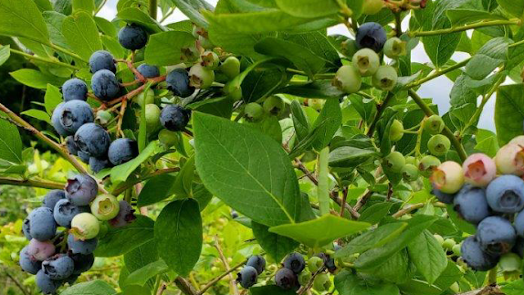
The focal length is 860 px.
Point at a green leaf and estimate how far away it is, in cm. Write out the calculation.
Location: (246, 170)
Edge pixels: (193, 118), (295, 218)
Apparent span = sqrt((295 - 193)^2 + (218 - 118)^2) = 143 px
Real span: about 5.1 cm
Distance from the camera = focal length * real span / apparent span = 860 * 5.1 / 143 = 30.7 cm
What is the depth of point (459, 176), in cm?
28.9
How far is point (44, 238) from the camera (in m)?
0.387
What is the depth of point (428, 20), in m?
0.390
